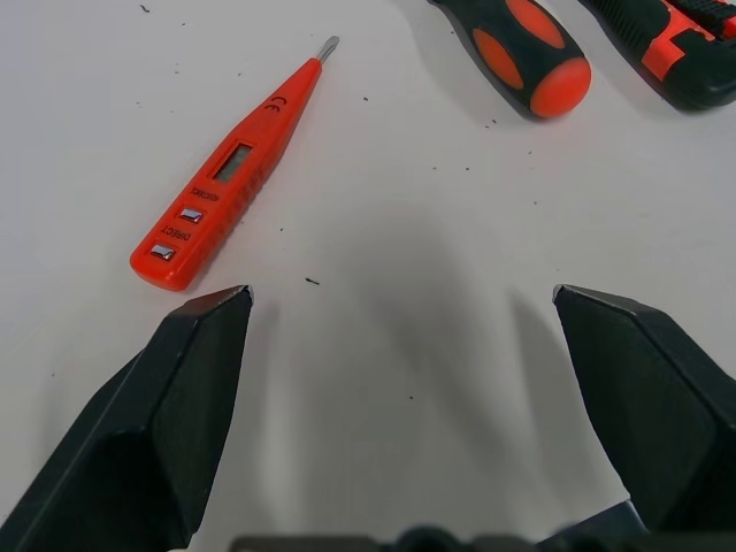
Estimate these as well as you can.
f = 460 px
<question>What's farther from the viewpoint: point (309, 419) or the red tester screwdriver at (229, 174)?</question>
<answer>the red tester screwdriver at (229, 174)</answer>
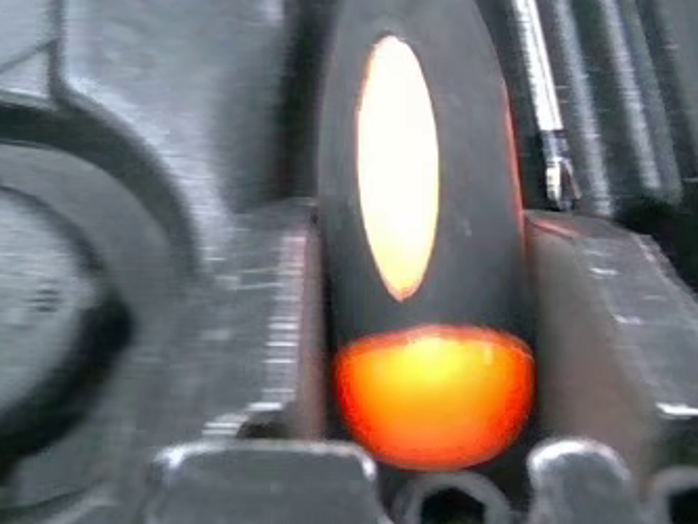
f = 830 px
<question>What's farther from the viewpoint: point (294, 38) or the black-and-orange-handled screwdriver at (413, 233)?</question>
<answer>point (294, 38)</answer>
